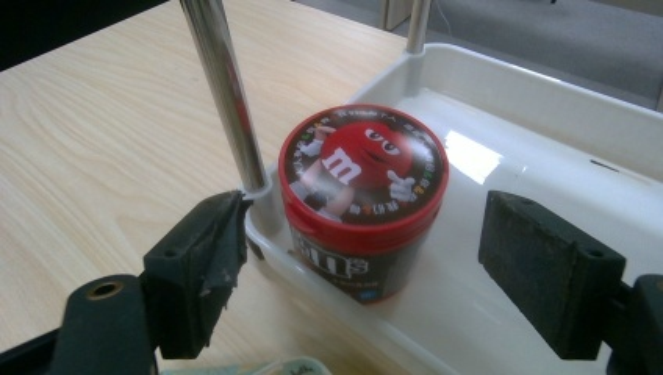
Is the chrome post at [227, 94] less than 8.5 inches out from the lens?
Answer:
yes
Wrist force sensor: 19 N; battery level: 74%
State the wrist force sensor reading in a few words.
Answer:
19 N
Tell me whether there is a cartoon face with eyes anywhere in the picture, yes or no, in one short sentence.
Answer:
Yes, there is a cartoon face with eyes.
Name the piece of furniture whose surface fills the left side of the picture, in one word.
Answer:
Table
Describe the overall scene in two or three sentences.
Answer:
A round M&M's container with a red lid stands in the corner of a white tray, between two black gripper fingers. Metal posts rise from the tray, which is at a light wood-grain table. Grey flooring is visible in the background.
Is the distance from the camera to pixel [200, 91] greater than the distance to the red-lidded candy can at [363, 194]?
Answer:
yes
